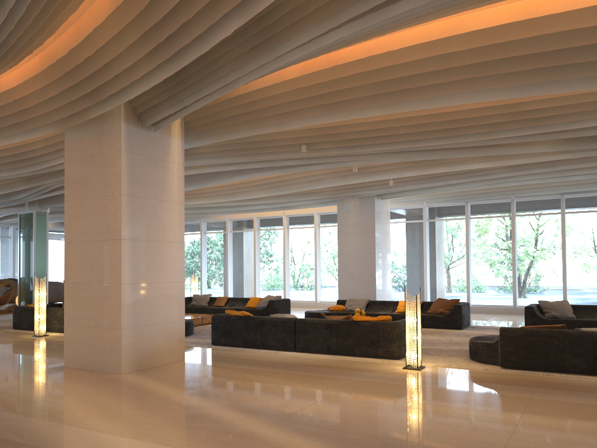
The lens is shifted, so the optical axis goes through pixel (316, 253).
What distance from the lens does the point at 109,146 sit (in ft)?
24.2

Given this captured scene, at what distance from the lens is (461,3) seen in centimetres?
458

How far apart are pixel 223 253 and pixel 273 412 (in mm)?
16681

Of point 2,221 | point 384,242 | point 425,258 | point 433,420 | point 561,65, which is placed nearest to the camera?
point 433,420

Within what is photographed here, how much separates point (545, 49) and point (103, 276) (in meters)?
6.32

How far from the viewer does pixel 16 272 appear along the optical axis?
76.5 ft

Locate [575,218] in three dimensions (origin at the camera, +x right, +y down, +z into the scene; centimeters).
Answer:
(757, -103, 1510)

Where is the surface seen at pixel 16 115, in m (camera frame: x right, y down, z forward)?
(-4.50, -2.07, 7.74)

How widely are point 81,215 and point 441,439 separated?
19.7ft

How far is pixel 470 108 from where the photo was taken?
783cm

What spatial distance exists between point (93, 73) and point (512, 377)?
653cm

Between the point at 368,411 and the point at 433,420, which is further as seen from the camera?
the point at 368,411

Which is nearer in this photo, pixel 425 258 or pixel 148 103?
pixel 148 103

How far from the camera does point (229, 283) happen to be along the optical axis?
69.0 feet

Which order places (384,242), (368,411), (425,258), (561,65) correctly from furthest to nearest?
1. (425,258)
2. (384,242)
3. (561,65)
4. (368,411)

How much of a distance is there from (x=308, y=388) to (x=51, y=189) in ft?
36.4

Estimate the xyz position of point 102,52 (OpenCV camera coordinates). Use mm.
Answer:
(-2406, -2265, 5827)

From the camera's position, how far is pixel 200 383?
6.54 metres

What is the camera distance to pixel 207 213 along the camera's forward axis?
19.4 metres

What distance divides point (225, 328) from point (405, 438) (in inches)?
227

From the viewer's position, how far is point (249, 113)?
7714 millimetres

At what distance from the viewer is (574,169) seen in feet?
38.2

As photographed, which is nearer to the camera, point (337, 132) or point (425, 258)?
point (337, 132)
